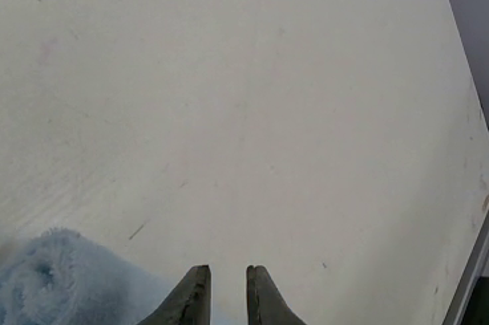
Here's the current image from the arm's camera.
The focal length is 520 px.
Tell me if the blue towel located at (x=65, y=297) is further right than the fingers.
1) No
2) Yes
1)
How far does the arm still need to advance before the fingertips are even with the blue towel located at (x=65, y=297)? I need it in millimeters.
8 mm
